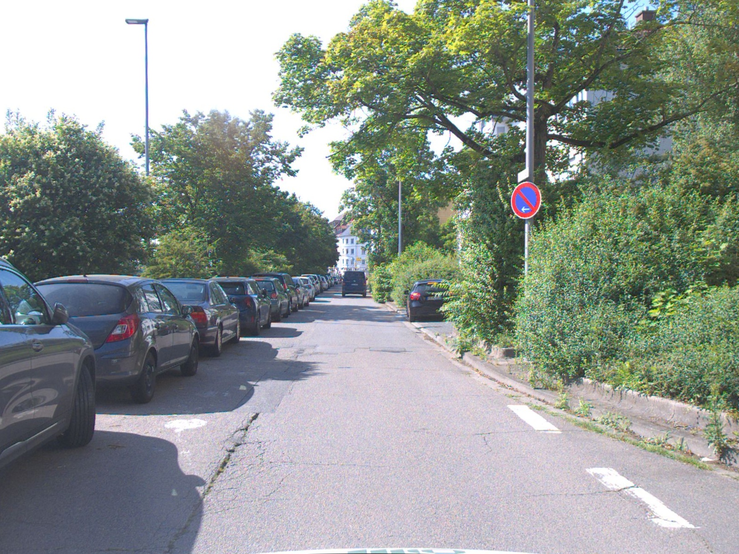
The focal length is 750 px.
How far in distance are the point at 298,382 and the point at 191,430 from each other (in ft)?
12.2

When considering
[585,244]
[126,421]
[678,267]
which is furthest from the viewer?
[585,244]

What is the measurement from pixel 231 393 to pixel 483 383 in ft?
12.0

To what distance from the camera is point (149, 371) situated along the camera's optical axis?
8812 millimetres

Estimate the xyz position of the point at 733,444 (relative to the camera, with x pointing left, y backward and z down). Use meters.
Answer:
(-3.12, -6.42, 1.37)

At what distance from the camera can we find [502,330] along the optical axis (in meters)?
13.9

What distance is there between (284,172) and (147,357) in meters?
24.0

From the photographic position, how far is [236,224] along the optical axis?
28.3 metres

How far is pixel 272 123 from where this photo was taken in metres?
32.3

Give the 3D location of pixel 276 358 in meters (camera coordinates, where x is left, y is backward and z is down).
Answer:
(1.77, -14.26, 1.48)

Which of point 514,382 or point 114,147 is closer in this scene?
point 514,382

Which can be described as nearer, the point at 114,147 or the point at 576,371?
the point at 576,371

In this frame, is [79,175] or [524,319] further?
[79,175]

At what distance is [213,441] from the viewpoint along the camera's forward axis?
6.98 metres

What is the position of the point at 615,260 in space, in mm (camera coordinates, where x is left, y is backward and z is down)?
(-3371, -10235, -214)

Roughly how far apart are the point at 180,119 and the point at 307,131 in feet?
43.1

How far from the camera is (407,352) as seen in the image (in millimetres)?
15585

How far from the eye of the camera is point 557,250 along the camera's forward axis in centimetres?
1128

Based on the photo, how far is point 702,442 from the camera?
6.75 meters

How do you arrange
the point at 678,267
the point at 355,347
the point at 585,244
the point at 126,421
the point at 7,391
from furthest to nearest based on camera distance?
the point at 355,347
the point at 585,244
the point at 678,267
the point at 126,421
the point at 7,391

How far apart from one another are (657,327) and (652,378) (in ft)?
4.36

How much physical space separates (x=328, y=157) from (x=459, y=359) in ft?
19.2

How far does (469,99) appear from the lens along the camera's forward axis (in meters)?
17.3
